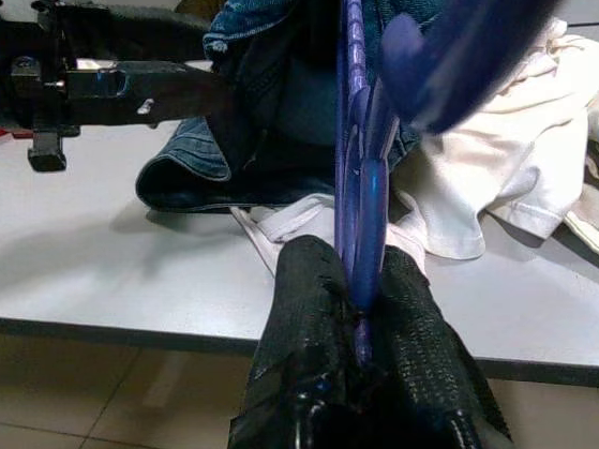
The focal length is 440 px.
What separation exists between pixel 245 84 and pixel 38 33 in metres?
0.09

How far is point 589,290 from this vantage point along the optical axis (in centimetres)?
23.0

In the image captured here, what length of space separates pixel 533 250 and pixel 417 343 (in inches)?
9.12

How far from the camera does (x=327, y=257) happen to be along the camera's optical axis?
78 mm

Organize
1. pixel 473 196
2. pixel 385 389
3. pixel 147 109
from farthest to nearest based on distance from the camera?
pixel 473 196 → pixel 147 109 → pixel 385 389

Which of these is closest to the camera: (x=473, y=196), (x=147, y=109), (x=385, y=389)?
(x=385, y=389)

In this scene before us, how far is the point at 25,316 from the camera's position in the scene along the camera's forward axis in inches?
10.10

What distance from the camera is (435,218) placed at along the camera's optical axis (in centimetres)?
26.5

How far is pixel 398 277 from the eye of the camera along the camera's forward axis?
7.6cm

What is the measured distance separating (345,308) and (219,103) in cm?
17.0

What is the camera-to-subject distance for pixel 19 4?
0.584 ft

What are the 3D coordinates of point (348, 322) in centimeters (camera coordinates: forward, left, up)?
(6.8, -0.8, -1.5)

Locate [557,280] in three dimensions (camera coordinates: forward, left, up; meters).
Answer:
(0.238, -0.145, -0.031)

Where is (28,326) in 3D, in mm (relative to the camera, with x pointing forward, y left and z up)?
(256, 157, -59)

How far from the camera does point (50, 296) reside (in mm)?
268

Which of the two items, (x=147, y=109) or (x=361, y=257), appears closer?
(x=361, y=257)

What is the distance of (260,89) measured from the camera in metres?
0.22

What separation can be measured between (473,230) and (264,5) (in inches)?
6.74

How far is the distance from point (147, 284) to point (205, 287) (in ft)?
0.12

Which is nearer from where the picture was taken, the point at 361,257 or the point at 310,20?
the point at 361,257

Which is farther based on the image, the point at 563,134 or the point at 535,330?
the point at 563,134

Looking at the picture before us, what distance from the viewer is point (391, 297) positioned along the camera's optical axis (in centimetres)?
7.1

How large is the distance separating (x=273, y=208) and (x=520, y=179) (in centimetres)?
16.0
